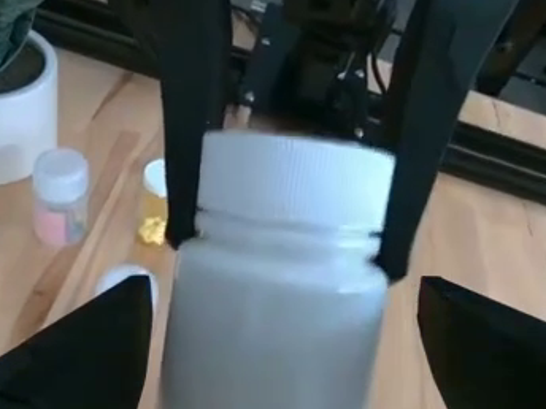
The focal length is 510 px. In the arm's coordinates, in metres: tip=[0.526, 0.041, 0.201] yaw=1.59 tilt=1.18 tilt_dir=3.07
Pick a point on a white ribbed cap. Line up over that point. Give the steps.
White ribbed cap: pixel (278, 179)
Going straight down, the gripper lands at: (294, 293)
Error right in the picture ≈ -0.013 m
Error up in the picture ≈ -0.003 m
Picture right, in the arm's axes = (cos(yaw), sin(yaw)) = (cos(1.59), sin(1.59)) = (-0.019, 1.000)
Picture up, in the arm's axes = (-sin(yaw), cos(yaw)) = (-1.000, -0.019)
Move = error right · picture right + error up · picture up = -0.013 · (-0.019, 1.000) + (-0.003) · (-1.000, -0.019) = (0.003, -0.013) m
Target = tip + move = (0.526, 0.041) + (0.003, -0.013) = (0.529, 0.028) m
Length of the move = √(0.003² + (-0.013)²) = 0.013 m
Lined up to begin with (within 0.02 m)? 0.013 < 0.02, so yes
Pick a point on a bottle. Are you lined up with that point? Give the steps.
Bottle: pixel (278, 294)
Going straight down, the gripper lands at: (294, 293)
Error right in the picture ≈ -0.010 m
Error up in the picture ≈ -0.017 m
Picture right, in the arm's axes = (cos(yaw), sin(yaw)) = (cos(1.59), sin(1.59)) = (-0.019, 1.000)
Picture up, in the arm's axes = (-sin(yaw), cos(yaw)) = (-1.000, -0.019)
Move = error right · picture right + error up · picture up = -0.010 · (-0.019, 1.000) + (-0.017) · (-1.000, -0.019) = (0.017, -0.010) m
Target = tip + move = (0.526, 0.041) + (0.017, -0.010) = (0.543, 0.031) m
Length of the move = √(0.017² + (-0.010)²) = 0.01972 m
Lined up (within 0.02 m)? 0.01972 < 0.02, so yes
